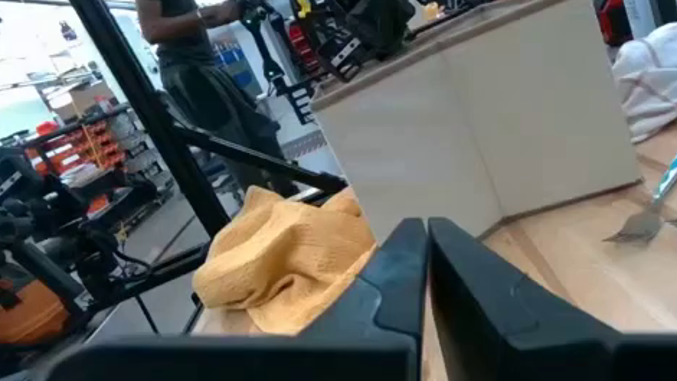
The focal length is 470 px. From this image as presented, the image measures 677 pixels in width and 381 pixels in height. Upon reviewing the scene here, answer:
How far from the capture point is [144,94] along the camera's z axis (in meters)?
0.70

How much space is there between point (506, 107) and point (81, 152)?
4.15 m

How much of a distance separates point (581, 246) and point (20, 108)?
4803 millimetres

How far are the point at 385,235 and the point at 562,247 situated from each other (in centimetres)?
16.2

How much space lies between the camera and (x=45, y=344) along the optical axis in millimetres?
2923

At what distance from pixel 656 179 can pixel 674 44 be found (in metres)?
0.20

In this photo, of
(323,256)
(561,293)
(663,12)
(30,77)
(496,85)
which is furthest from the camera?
(30,77)

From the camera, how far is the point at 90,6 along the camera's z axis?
0.64 meters

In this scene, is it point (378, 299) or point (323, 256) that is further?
point (323, 256)

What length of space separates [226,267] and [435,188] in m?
0.28

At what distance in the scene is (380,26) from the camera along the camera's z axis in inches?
20.07

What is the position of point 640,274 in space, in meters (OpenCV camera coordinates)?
(0.221, 0.062, 0.323)

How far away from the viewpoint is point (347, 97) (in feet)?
1.37

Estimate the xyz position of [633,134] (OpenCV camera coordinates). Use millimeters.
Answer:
(339, -63, 500)

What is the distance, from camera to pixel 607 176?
44.2 cm

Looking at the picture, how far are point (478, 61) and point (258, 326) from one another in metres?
0.36

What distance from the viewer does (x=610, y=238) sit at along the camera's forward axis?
371mm

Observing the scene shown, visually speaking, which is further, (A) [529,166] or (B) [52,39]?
(B) [52,39]

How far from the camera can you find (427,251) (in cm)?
8.5

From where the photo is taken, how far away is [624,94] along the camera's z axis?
509 mm

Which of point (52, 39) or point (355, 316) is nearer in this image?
point (355, 316)

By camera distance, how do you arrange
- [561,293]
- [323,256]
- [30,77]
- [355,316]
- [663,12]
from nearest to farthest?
[355,316] → [561,293] → [323,256] → [663,12] → [30,77]

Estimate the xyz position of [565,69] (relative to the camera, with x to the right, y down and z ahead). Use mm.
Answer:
(212, -112, 410)
